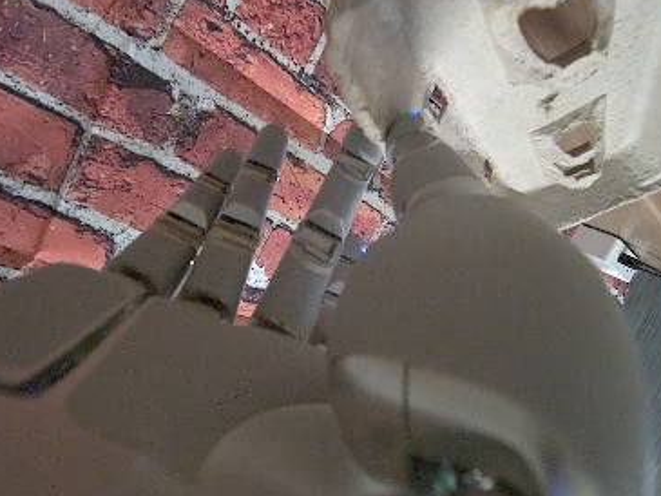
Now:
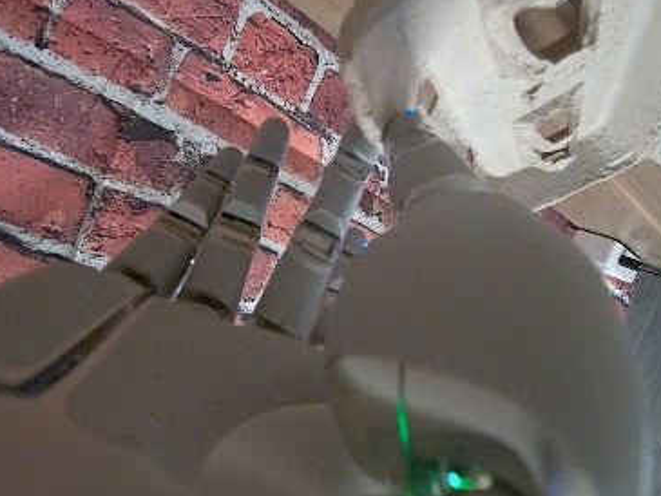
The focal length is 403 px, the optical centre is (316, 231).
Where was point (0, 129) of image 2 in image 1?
out of view
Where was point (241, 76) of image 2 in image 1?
[245, 29]
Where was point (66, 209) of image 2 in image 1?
[50, 154]
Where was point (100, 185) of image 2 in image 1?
[88, 132]
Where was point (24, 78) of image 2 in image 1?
[10, 7]
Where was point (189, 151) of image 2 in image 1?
[185, 104]
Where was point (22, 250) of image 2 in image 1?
[2, 194]
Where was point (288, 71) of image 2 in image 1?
[295, 28]
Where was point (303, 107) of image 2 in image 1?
[308, 69]
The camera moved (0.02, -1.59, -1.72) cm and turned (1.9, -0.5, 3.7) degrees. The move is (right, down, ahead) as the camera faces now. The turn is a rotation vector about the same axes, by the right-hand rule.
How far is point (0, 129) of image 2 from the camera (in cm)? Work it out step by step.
Same point in image 1: out of view, so can't triangulate
Depth ~ 33.3 cm
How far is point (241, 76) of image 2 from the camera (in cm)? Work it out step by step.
Same point in image 1: (245, 29)
Lens distortion: small, but non-square pixels can throw off triangulation
Depth ~ 40.1 cm
